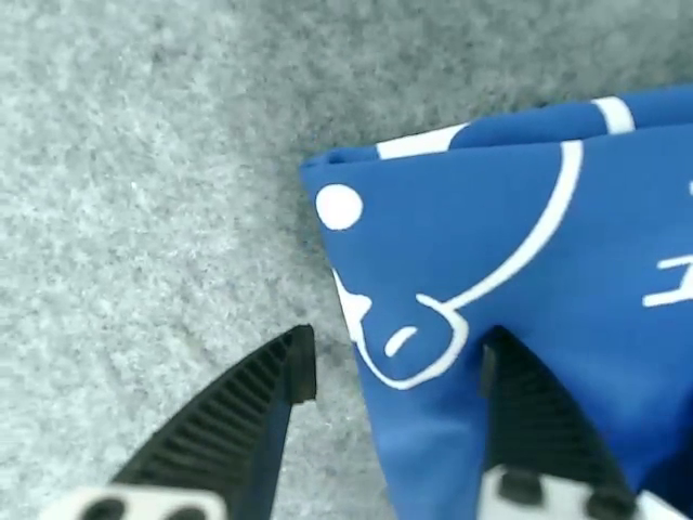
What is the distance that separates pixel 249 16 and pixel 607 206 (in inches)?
3.64

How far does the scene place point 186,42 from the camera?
0.345 feet

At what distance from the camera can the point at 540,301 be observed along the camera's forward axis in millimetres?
129

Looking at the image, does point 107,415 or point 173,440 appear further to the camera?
point 107,415

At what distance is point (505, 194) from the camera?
118 mm

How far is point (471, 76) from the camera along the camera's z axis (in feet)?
0.356

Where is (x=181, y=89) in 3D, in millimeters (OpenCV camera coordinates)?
(-34, -37, 110)

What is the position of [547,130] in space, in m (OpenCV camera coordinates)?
(0.048, -0.028, 0.112)

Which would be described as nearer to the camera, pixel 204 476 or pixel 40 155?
pixel 204 476

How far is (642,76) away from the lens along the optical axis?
0.109 metres

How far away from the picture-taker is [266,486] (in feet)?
0.322

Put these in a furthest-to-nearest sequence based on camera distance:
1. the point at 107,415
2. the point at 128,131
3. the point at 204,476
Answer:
1. the point at 107,415
2. the point at 128,131
3. the point at 204,476

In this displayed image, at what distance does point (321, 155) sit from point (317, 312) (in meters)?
0.046

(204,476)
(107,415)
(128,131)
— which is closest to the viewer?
(204,476)

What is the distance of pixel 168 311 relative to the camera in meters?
0.140

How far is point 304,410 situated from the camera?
0.519 ft

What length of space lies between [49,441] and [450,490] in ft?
0.441

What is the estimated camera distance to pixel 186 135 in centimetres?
11.5

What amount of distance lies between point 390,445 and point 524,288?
66 millimetres

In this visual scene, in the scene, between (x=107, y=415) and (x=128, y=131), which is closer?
(x=128, y=131)

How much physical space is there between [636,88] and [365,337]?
8.7 centimetres

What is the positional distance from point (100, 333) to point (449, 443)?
109 mm

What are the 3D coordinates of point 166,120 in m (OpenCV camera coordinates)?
(-0.039, -0.031, 0.113)
